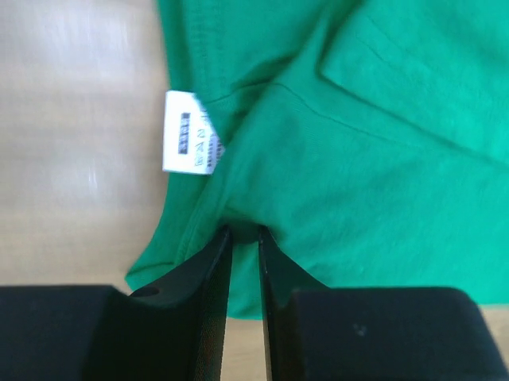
**Question:** Estimate how far the green cloth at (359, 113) sits to the left or right of the gripper tips. Answer in cm. Reply in plain English.
**Answer:** Lining my fingers up with the green cloth takes a sideways move of 5.0 centimetres to the right.

**Question:** How far should the end effector advance along its axis to be level with the green cloth, in cm? Reply in plain English.
**Answer:** The fingertips would draw level with the green cloth after a forward move of 3.0 centimetres.

